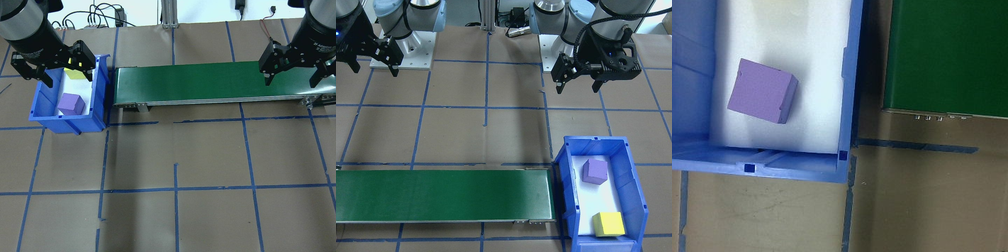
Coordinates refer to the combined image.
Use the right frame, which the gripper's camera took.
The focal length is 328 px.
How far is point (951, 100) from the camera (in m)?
0.409
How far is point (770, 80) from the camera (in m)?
0.380
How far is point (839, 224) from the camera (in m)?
0.493
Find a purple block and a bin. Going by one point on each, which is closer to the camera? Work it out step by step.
Purple block: pixel (760, 90), depth: about 38.1 cm
Bin: pixel (755, 165), depth: about 34.2 cm
Depths: 34.2 < 38.1
Answer: bin
